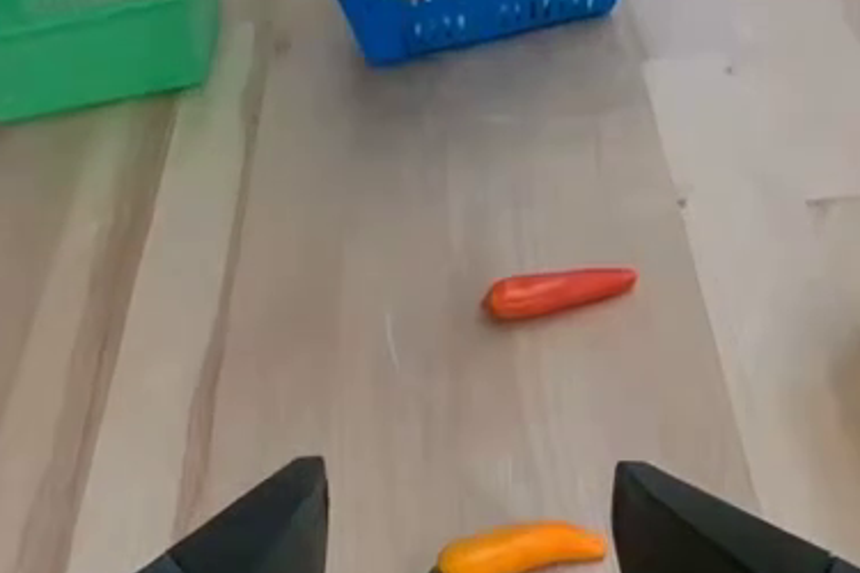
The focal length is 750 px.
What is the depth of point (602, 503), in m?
0.238
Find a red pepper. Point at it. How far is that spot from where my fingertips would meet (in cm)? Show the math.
Where the fingertips would meet: pixel (475, 492), depth ≈ 10.9 cm
Red pepper: pixel (530, 294), depth ≈ 27.5 cm
Forward = object depth - fingertip depth = 27.5 - 10.9 = 16.6 cm
Right of the fingertips ≈ 3.6 cm
Down from the fingertips ≈ -4.5 cm
Straight-line distance = sqrt(forward^2 + right^2 + down^2) = sqrt(16.6^2 + 3.6^2 + (-4.5)^2) = 17.6 cm
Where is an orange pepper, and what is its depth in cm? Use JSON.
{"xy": [485, 558], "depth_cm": 22.3}
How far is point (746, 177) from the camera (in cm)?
29.9
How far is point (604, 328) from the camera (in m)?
0.273
